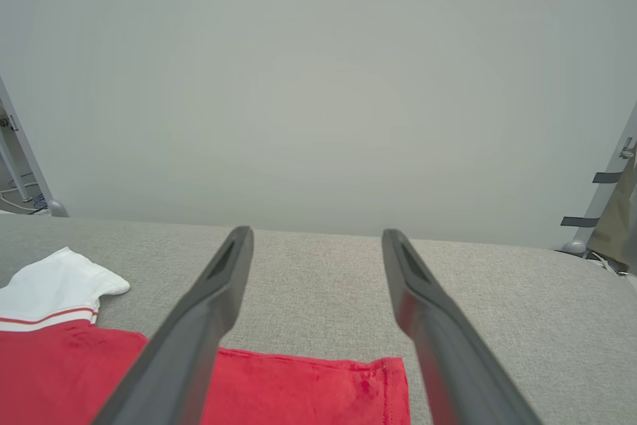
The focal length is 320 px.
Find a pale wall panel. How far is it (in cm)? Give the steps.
Location: (313, 101)
Edge pixels: (16, 109), (632, 109)
Span in pixels = 632 - 16 = 616 px
Real span ≈ 117.0 cm
Distance = focal length · real span / span in pixels = 320 · 117.0 / 616 = 60.8 cm
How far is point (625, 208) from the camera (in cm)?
71.5
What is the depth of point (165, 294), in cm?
33.4
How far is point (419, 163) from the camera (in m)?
0.597
